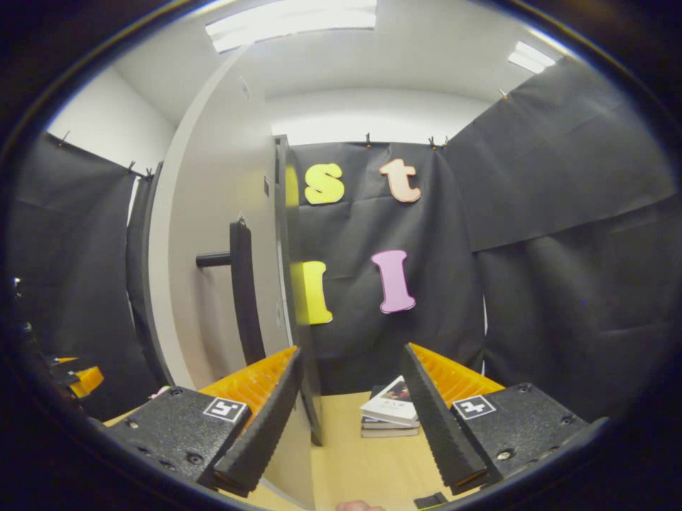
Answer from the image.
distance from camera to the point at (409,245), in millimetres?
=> About 1002 mm
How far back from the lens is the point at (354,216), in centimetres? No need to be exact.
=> About 101 cm
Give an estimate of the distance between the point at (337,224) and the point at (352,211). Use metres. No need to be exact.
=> About 0.11 m
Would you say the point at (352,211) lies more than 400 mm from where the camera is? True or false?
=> True
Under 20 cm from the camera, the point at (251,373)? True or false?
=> True
